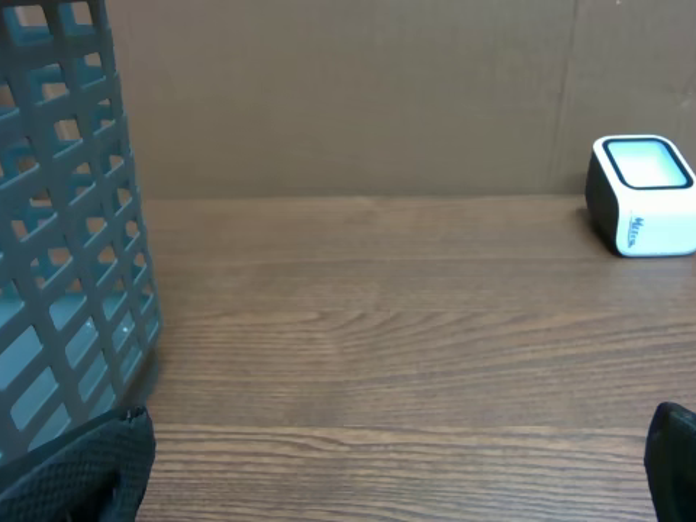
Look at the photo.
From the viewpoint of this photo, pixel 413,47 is 54.0cm away.
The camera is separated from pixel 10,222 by 18.8cm.
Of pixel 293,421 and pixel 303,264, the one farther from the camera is pixel 303,264.
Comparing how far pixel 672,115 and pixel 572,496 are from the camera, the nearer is pixel 572,496.
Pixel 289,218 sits 57.9cm from the camera.
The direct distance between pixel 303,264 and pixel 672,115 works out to 47.1cm.
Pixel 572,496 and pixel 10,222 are 28.9cm apart.
